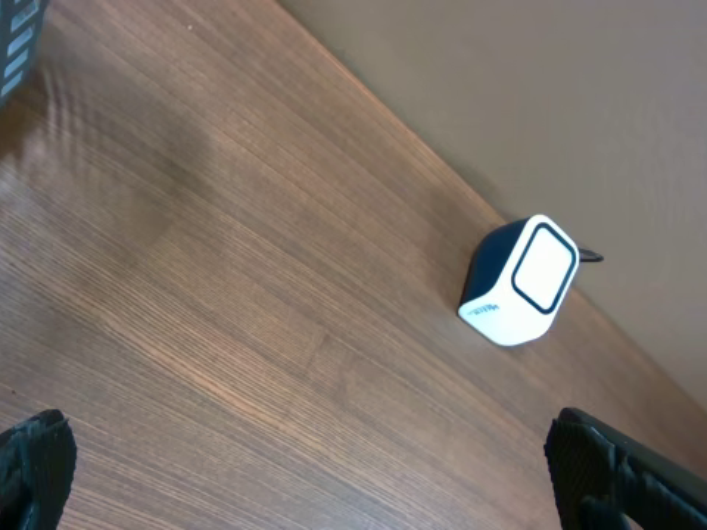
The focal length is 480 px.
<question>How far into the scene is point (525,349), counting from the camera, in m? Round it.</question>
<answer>approximately 0.59 metres</answer>
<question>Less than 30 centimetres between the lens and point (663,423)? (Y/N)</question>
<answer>N</answer>
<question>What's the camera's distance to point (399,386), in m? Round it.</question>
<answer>approximately 0.46 metres</answer>
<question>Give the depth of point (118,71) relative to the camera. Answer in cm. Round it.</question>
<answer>approximately 38 centimetres</answer>
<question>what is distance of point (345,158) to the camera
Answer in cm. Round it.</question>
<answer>approximately 50 centimetres</answer>
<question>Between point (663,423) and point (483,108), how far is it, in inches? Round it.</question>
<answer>approximately 22 inches</answer>
